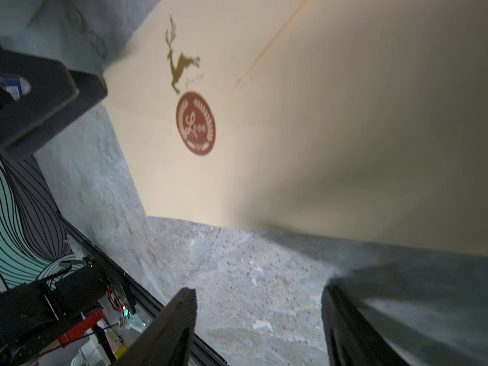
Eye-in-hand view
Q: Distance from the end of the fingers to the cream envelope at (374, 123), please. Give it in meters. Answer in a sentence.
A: The cream envelope at (374, 123) lies roughly 0.082 meters from the fingertips.
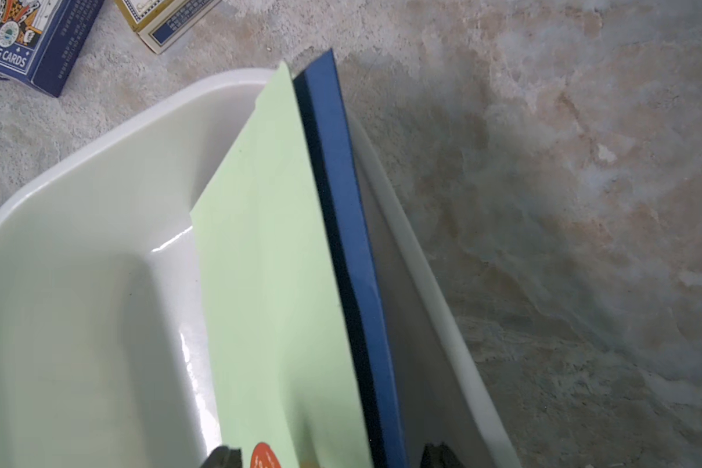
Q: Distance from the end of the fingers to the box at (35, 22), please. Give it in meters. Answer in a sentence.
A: The box at (35, 22) lies roughly 0.268 meters from the fingertips.
